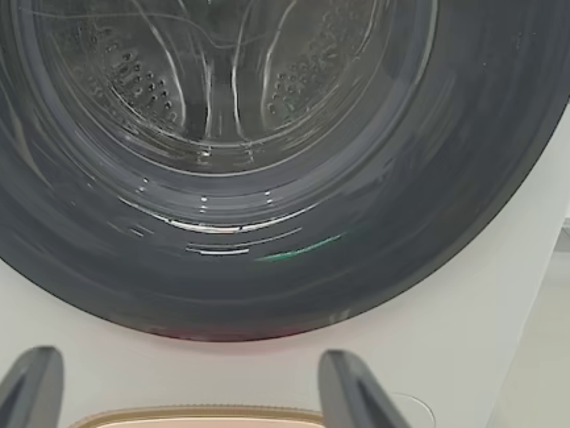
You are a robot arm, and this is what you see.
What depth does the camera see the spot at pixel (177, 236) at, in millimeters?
507 millimeters.
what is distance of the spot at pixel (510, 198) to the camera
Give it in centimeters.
48.7 centimeters.
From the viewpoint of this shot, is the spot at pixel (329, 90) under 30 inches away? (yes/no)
Yes.
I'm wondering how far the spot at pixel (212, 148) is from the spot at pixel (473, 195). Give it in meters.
0.205 meters.
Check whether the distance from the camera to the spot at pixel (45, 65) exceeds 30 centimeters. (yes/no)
Yes.
